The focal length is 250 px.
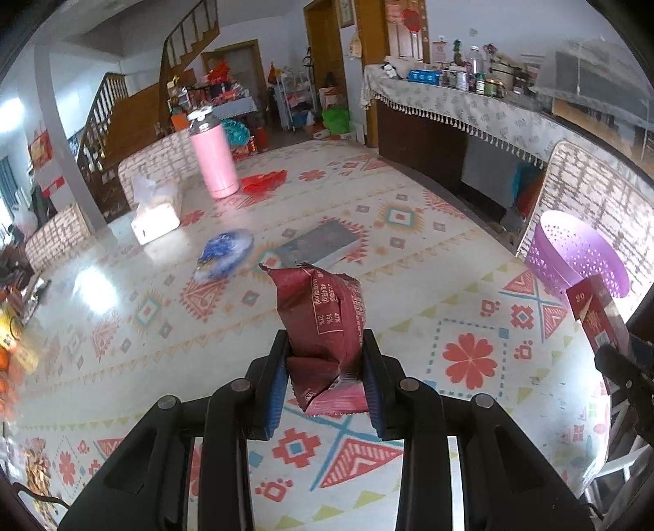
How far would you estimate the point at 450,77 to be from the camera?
2.770 feet

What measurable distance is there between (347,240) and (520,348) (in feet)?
0.738

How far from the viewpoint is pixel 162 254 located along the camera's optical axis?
358 millimetres

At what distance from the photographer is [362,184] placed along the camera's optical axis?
0.422 meters

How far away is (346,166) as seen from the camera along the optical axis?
483 millimetres

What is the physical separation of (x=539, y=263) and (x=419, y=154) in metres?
1.355

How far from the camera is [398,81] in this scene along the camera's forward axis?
1.095m

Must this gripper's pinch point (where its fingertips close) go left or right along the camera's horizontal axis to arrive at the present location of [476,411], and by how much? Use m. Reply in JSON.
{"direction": "right", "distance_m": 0.047}

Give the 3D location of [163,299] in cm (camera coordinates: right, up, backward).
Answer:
(-21.7, -3.6, -28.4)

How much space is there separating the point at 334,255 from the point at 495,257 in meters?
0.204

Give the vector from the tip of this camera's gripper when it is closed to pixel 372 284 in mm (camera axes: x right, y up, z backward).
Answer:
(49, 21, -131)

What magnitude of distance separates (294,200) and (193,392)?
0.323 m

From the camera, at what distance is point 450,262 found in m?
0.269

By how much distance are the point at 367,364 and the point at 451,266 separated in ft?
0.721

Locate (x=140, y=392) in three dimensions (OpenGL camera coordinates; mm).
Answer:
(-199, -130, -191)

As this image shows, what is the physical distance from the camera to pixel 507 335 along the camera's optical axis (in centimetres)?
19.2

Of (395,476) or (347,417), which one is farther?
(347,417)

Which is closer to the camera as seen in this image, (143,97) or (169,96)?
(169,96)

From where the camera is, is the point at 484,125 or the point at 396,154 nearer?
the point at 484,125

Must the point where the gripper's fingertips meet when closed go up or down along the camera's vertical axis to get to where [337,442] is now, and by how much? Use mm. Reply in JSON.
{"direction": "down", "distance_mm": 94}

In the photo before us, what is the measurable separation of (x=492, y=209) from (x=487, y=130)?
35.12 inches

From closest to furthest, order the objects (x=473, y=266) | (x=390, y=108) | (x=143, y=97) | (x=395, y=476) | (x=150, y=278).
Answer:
(x=395, y=476), (x=473, y=266), (x=150, y=278), (x=390, y=108), (x=143, y=97)

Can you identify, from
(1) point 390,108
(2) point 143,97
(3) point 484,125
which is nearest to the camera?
(3) point 484,125

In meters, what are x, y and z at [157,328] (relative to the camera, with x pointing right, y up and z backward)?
(-0.205, -0.069, -0.251)

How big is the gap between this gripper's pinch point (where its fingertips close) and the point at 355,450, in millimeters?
102

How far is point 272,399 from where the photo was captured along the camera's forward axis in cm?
7.2

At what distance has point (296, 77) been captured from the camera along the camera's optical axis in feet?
9.735
